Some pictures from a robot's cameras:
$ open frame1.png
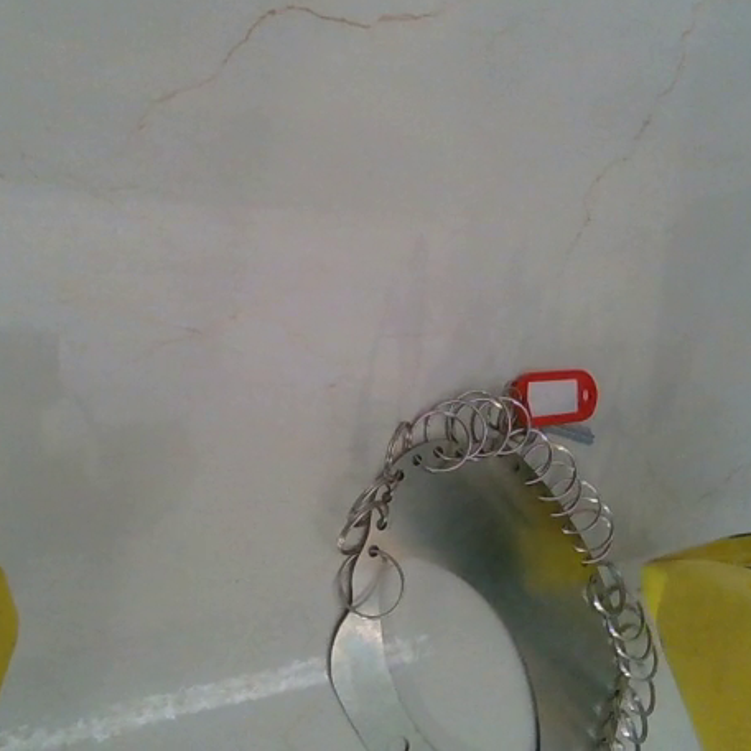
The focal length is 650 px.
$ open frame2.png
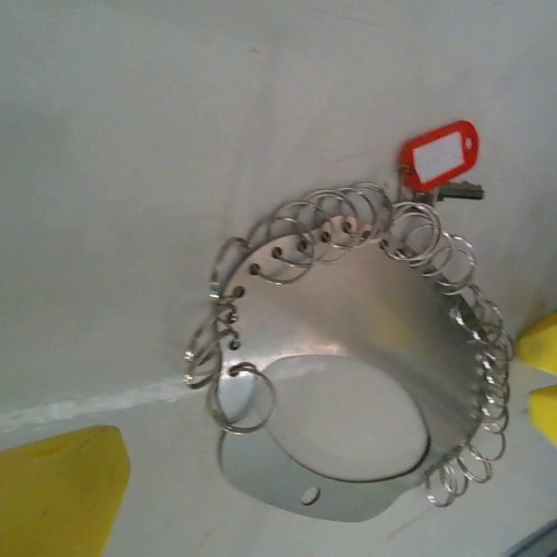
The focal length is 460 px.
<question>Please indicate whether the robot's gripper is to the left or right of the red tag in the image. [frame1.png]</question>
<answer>Left.</answer>
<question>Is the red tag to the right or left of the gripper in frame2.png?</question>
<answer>Right.</answer>
